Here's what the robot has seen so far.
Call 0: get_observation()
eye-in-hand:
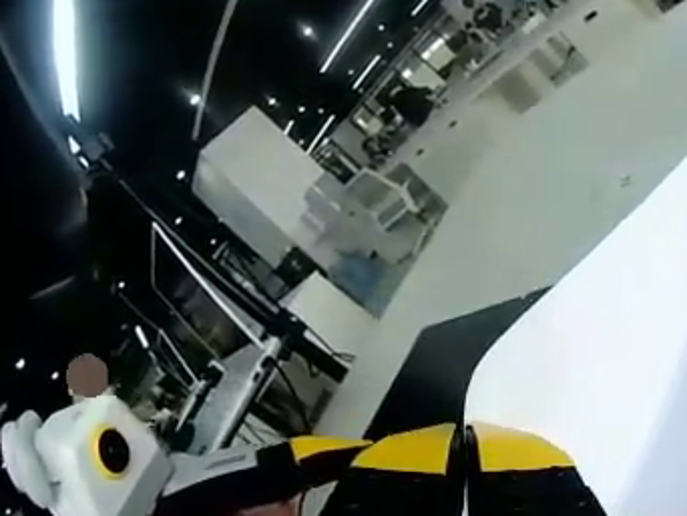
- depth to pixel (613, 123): 46.9 cm
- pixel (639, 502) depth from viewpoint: 13.8 cm
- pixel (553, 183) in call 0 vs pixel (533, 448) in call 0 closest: Pixel (533, 448) in call 0
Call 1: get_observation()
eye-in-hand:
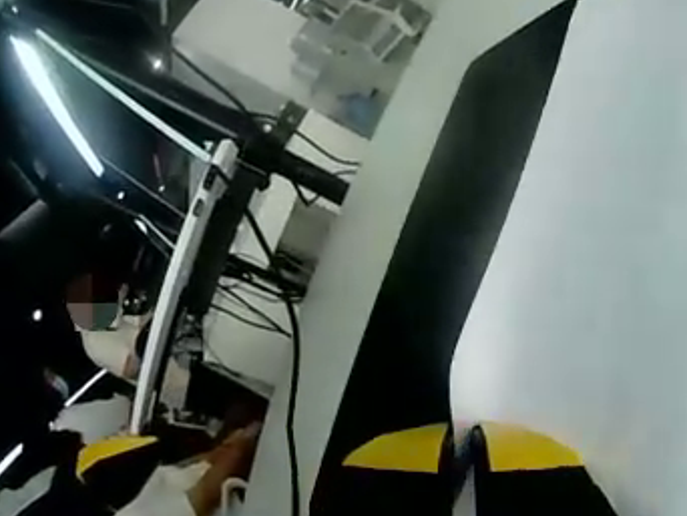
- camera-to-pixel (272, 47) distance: 394.3 cm
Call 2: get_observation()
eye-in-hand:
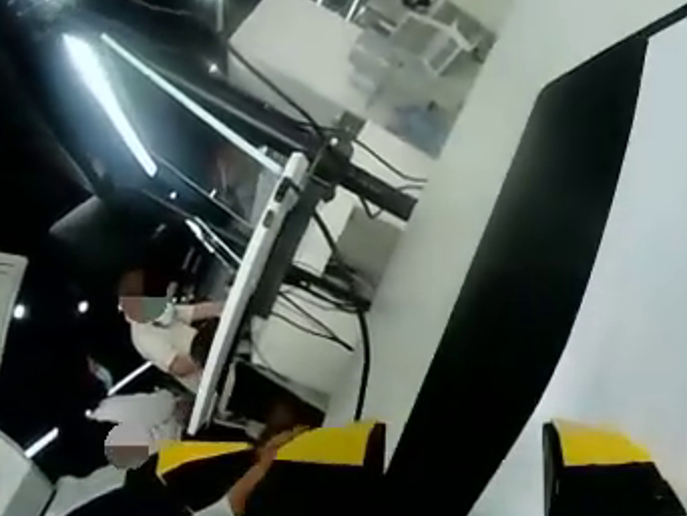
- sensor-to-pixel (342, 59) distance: 404.4 cm
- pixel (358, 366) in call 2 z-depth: 37.7 cm
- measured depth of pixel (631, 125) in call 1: 10.7 cm
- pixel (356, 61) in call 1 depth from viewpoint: 321.4 cm
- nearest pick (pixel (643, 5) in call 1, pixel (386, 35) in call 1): Pixel (643, 5) in call 1
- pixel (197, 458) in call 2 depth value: 16.2 cm
